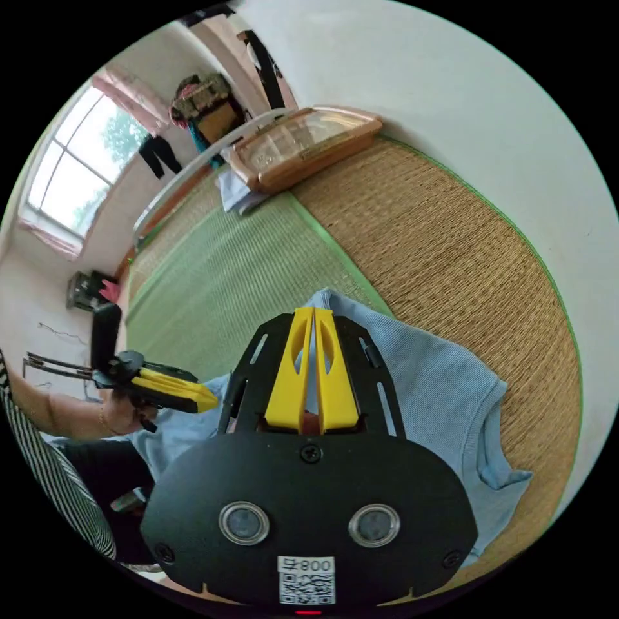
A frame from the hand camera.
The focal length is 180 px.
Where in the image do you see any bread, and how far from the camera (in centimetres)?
not found

Give the depth of the straw-coloured mat at (451,257) relative to the camera. Measure in centimetres. Number only.
19.6

Do you have the shirt in sight? (yes/no)
yes

